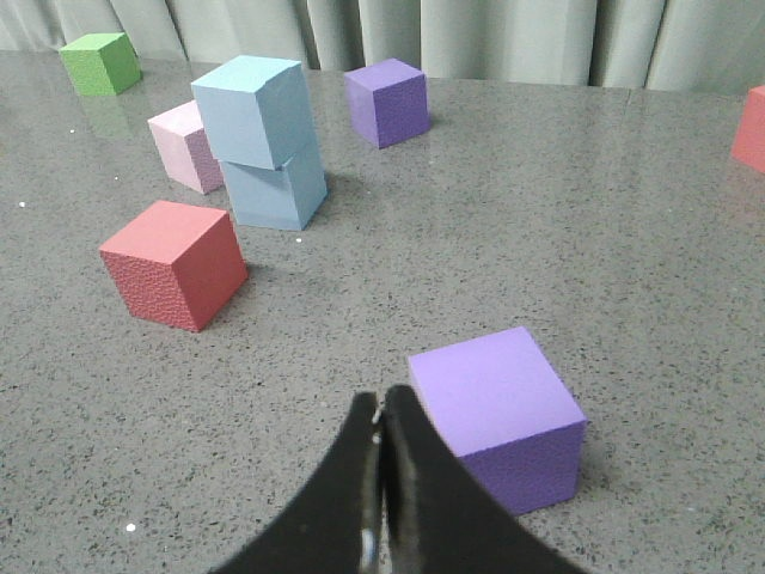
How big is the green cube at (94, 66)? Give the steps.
Physical size ≈ 8.8 cm
Opposite edges: (70, 78), (133, 49)
Size in the image = sqrt((133 - 70)^2 + (78 - 49)^2) = 69 px
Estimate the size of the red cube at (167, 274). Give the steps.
Physical size ≈ 9.1 cm
Opposite edges: (128, 305), (231, 224)
Size in the image = sqrt((231 - 128)^2 + (305 - 224)^2) = 131 px
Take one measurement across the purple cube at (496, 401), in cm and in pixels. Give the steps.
Physical size ≈ 8.7 cm
Opposite edges: (458, 344), (562, 500)
Size in the image = sqrt((562 - 458)^2 + (500 - 344)^2) = 187 px
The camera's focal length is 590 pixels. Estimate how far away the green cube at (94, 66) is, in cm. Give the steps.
Depth = focal length * physical size / size in the image = 590 * 8.8 / 69 = 75.2 cm
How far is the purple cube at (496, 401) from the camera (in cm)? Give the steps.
Depth = focal length * physical size / size in the image = 590 * 8.7 / 187 = 27.4 cm
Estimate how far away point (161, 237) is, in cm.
39.0
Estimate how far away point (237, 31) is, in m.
0.794
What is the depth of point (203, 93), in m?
0.426
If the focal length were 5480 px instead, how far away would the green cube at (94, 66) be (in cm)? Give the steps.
Depth = focal length * physical size / size in the image = 5480 * 8.8 / 69 = 698.9 cm
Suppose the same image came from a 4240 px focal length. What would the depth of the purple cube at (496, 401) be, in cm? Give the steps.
Depth = focal length * physical size / size in the image = 4240 * 8.7 / 187 = 197.3 cm
